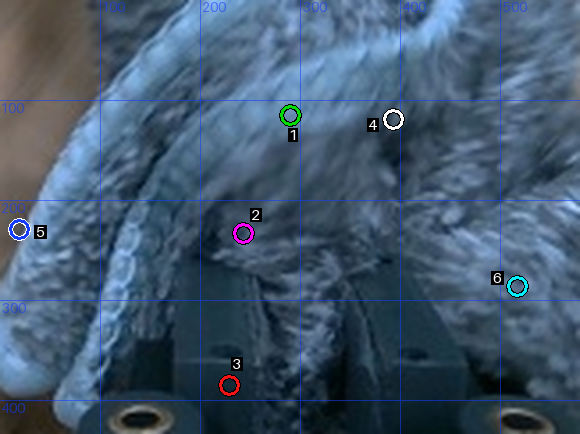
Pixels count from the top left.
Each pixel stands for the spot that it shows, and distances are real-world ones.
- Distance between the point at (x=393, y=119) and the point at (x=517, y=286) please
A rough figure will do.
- 3 centimetres
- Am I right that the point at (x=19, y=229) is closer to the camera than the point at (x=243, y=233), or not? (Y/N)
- N
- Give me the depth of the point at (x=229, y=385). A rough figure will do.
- 8 centimetres
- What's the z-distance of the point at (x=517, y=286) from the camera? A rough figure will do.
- 10 centimetres
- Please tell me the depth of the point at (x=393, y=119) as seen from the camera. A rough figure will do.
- 11 centimetres
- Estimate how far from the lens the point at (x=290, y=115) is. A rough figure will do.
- 10 centimetres
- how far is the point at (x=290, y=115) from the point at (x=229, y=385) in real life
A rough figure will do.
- 4 centimetres
